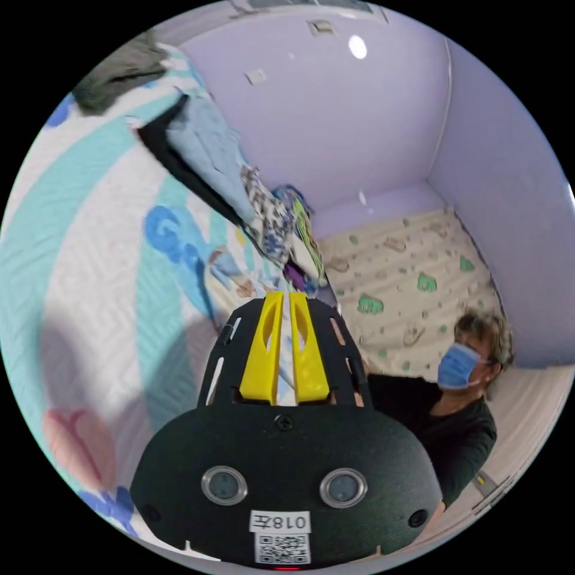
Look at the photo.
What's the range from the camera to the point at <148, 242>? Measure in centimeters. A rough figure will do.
15 cm
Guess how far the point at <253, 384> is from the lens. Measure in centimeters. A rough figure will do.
6 cm
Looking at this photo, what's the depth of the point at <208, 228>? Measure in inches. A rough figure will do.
13 in
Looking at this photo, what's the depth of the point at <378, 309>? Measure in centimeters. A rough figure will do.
151 cm
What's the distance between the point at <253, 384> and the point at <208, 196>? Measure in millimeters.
408 mm
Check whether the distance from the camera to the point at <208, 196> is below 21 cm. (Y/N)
N
